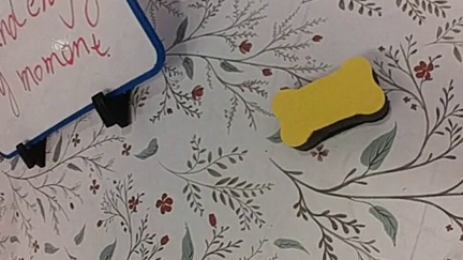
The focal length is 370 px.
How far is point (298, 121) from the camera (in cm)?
22.7
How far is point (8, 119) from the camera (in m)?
0.337
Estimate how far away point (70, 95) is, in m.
0.306
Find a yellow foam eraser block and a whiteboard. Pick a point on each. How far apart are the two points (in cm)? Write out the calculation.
Yellow foam eraser block: pixel (346, 98), depth ≈ 21.8 cm
Whiteboard: pixel (40, 26), depth ≈ 26.9 cm
Difference across the image ≈ 26.3 cm
Depth difference = 26.9 - 21.8 = 5.1 cm
Straight-line distance = sqrt(difference across the image^2 + depth difference^2) = sqrt(26.3^2 + 5.1^2) = 26.8 cm
